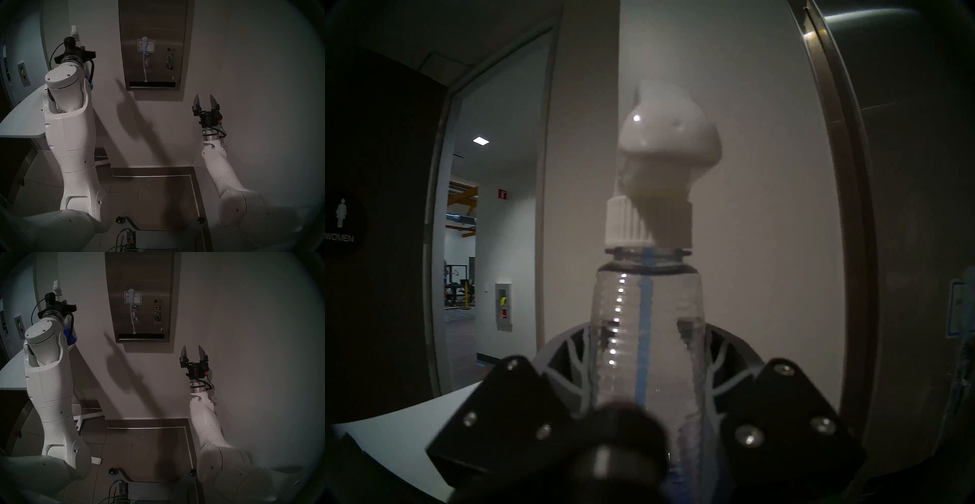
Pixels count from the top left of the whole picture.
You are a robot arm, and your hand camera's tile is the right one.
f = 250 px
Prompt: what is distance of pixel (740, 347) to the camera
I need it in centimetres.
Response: 9.2 cm

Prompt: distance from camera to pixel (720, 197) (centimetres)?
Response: 30.8 cm

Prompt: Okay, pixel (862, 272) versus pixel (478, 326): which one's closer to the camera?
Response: Pixel (862, 272)

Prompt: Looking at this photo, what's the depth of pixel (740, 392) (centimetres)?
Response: 7.3 cm

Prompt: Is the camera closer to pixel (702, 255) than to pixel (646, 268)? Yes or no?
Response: No

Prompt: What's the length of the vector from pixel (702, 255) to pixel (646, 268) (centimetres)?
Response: 24.3 cm

